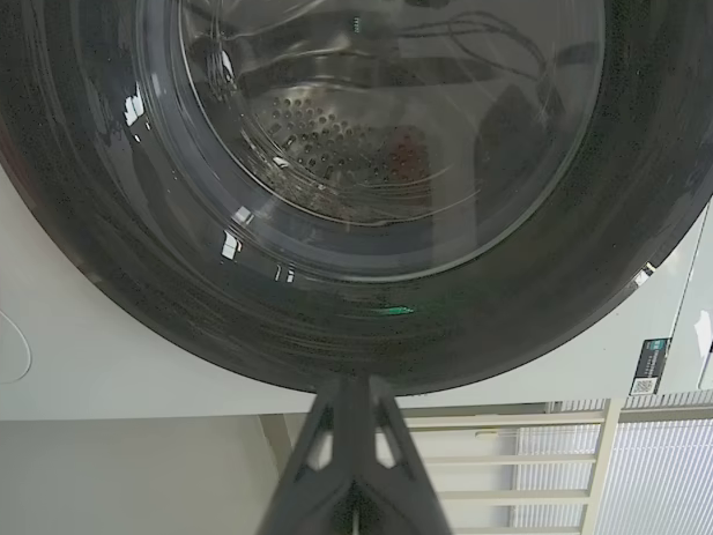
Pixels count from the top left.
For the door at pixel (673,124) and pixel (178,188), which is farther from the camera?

pixel (178,188)

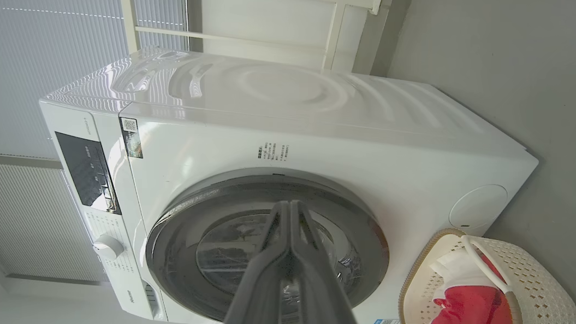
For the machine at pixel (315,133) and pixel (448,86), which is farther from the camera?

pixel (448,86)

